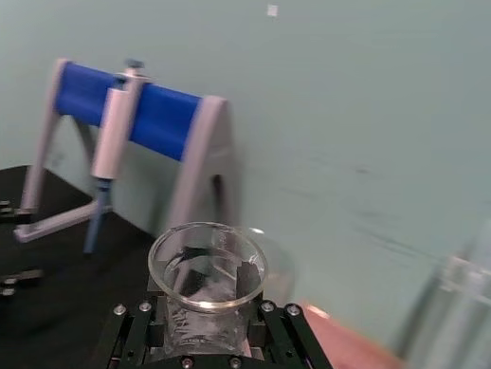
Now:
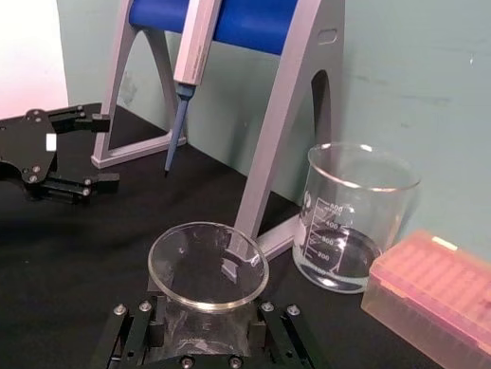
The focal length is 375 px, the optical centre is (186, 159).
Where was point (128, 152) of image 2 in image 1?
[54, 224]
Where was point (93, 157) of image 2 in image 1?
[17, 233]
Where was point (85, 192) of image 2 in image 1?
[8, 291]
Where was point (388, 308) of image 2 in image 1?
out of view
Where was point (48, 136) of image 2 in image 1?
out of view
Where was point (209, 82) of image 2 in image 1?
[131, 158]
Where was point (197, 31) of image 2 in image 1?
[114, 135]
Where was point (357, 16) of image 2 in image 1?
[248, 122]
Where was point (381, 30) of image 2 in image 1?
[265, 136]
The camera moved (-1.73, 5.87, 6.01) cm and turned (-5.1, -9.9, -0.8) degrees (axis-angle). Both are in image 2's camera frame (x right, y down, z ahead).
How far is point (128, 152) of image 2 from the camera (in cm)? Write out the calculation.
In image 1: (54, 224)
Lens distortion: small
With the camera's turn undone = (54, 224) rotated by (5.1, 9.9, 0.8) degrees = (124, 187)
Parallax in y = 187 - 152 = 35 px
Pixels from centre = 187 - 159 = 28 px
Depth = (focal length · move down - pixels from centre · move ahead) / parallax = (375 · 5.87 - 28 · 6.01) / 35 = (2201.25 - 168.28) / 35 = 2032.97 / 35 = 58.1 cm
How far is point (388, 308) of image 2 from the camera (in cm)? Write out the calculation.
In image 1: out of view, so can't triangulate
Estimated depth ≈ 30.9 cm
